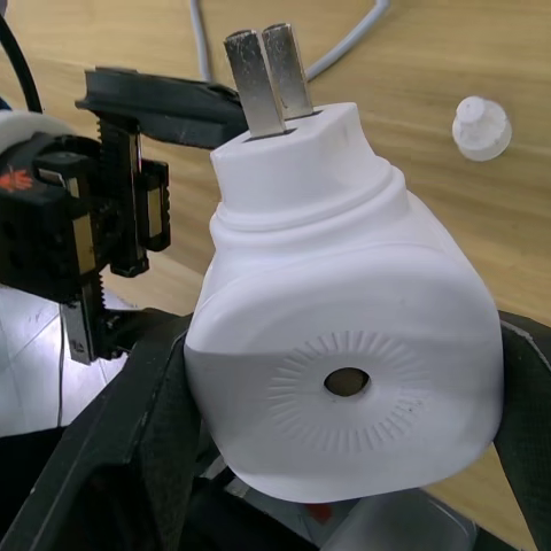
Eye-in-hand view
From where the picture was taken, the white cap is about 0.219 meters away.
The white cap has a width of 0.032 meters.
